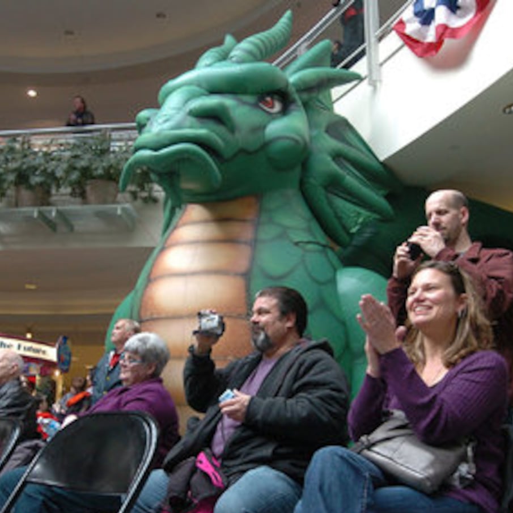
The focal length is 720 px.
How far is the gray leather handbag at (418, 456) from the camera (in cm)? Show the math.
Opposite edges: (364, 435), (471, 481)
Physical span ≈ 26.8 cm
Apparent span = √((471 − 364)² + (481 − 435)²) = 116 px
Distance from the camera = focal length × physical span / apparent span = 720 × 26.8 / 116 = 166.3 cm
